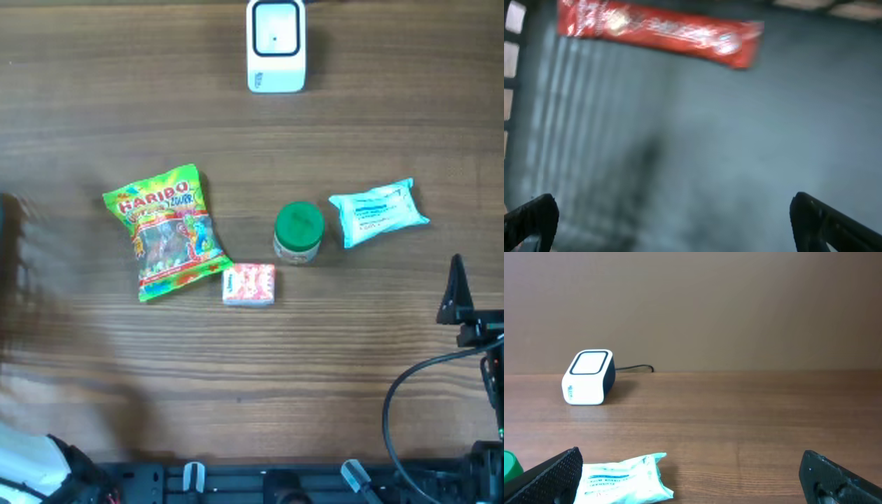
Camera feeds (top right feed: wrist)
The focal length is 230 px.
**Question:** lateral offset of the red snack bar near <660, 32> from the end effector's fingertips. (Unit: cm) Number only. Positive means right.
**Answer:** -1.1

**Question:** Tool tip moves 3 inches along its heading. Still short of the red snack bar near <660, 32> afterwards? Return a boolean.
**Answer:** True

